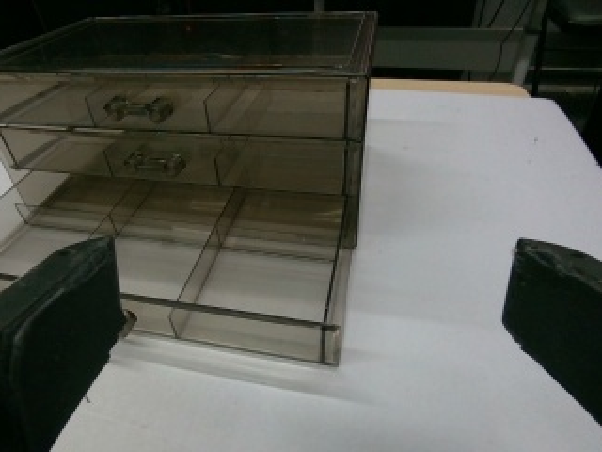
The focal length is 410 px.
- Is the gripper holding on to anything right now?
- No, its two fingers are spread wide with nothing held between them.
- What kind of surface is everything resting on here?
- It's a plain white tabletop or a table with a white covering.
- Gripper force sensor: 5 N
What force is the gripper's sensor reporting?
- The gripper force sensor reads 5 N.
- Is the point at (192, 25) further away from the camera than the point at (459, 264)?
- Yes.
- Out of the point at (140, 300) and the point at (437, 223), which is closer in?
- It looks like the point at (140, 300) is nearer.
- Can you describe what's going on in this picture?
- A smoky, see-through plastic drawer unit stands on a white surface, with its lowest drawer pulled out and looking empty. Two dark gripper fingers reach in from the left and right edges. The background is mostly dark, with some furniture partly visible.
